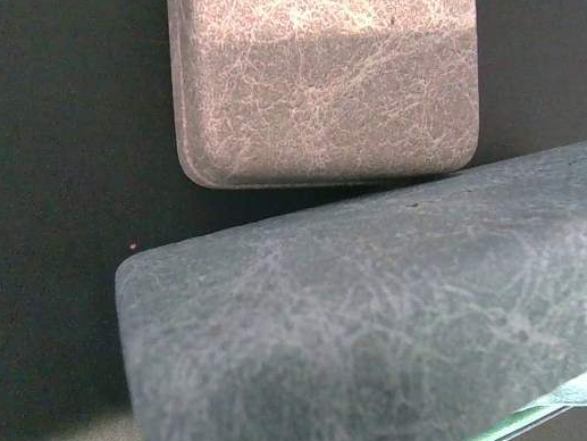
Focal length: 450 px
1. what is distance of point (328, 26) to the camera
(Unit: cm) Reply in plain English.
From where the picture was taken, point (328, 26) is about 8.7 cm away.
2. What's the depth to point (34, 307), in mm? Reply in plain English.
In camera coordinates, point (34, 307) has a depth of 99 mm.
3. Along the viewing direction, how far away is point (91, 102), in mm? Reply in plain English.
The distance from the camera to point (91, 102) is 103 mm.
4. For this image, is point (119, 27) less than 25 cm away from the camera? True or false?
true
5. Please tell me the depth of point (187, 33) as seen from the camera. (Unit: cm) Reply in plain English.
Measured from the camera, point (187, 33) is 8.1 cm away.
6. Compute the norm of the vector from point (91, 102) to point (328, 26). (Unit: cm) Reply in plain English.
A straight line from point (91, 102) to point (328, 26) would be 5.6 cm long.
